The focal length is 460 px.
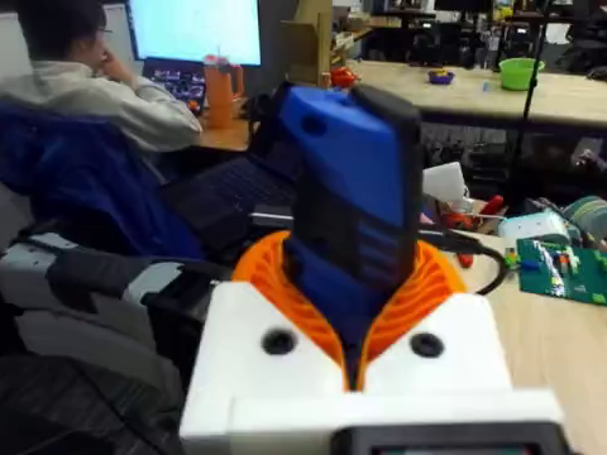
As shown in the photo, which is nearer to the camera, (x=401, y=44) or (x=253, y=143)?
(x=253, y=143)

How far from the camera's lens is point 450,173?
1092 mm

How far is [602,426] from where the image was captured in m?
0.492

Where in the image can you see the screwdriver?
(354,216)

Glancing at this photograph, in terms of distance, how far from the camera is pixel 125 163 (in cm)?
141.6

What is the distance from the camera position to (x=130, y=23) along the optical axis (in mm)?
2003

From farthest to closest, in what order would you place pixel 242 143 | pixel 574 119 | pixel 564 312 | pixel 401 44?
pixel 401 44 → pixel 574 119 → pixel 242 143 → pixel 564 312

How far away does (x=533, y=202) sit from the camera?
1042 mm

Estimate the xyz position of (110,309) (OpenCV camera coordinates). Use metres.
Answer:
(-0.168, 0.072, 0.420)

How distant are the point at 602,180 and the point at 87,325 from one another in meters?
2.100

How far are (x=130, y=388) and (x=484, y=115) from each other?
5.827ft

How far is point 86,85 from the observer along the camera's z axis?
4.485 feet

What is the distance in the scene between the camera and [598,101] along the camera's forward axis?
2.065 meters

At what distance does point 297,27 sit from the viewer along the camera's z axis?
221.5 cm

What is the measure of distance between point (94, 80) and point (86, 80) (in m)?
0.020

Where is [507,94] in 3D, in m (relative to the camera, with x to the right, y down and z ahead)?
(1.000, -0.655, 2.190)

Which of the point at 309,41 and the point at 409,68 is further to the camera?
the point at 409,68

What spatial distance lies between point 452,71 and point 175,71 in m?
1.602
